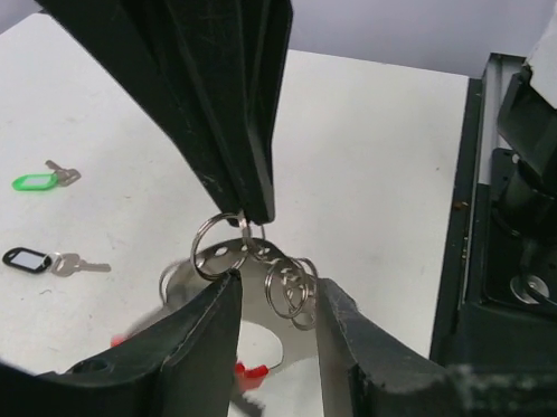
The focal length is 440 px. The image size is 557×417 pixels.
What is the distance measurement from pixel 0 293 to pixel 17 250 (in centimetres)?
4.4

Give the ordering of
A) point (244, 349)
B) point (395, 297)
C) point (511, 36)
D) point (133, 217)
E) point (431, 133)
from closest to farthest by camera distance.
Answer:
point (244, 349) → point (395, 297) → point (133, 217) → point (431, 133) → point (511, 36)

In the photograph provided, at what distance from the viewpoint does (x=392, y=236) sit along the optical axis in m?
0.41

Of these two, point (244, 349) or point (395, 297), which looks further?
point (395, 297)

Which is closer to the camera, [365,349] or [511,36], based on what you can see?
[365,349]

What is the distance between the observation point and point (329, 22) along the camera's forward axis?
2.116 feet

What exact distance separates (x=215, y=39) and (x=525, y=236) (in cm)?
36.6

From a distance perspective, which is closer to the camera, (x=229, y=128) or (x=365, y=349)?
(x=365, y=349)

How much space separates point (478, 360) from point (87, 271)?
0.33 metres

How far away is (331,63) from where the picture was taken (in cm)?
61.1

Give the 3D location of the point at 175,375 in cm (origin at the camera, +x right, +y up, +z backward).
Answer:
(-1.7, -2.7, -6.9)

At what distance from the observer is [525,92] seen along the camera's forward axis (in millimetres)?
317

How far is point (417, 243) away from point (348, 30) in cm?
37.9

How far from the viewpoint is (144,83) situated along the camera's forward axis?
0.381 feet

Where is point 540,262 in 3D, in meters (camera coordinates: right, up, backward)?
(0.227, -0.046, -0.369)

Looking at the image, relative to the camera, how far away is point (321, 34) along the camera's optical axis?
0.66m

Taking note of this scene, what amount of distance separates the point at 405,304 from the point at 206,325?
11.44 inches

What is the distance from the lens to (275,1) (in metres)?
0.15

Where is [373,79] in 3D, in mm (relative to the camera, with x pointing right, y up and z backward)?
(123, 167, -580)

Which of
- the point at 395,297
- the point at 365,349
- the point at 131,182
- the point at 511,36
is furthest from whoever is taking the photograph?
the point at 511,36

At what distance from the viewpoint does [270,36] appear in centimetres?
15.0

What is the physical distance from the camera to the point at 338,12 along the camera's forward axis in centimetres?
63.1

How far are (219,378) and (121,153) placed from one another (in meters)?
0.44
